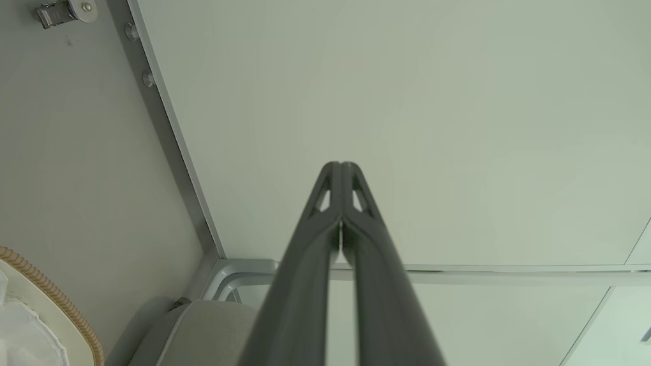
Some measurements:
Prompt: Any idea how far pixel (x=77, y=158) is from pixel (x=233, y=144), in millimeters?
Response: Roughly 274 mm in a straight line.

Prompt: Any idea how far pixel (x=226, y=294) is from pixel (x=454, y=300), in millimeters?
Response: Roughly 654 mm in a straight line.

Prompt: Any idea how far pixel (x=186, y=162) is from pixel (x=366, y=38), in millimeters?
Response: Roughly 487 mm in a straight line.

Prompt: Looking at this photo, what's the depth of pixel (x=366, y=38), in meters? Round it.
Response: Close to 0.52 m.

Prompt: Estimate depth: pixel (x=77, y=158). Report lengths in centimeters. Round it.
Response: Estimated at 51 cm.

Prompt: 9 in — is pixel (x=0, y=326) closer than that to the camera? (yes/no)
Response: no

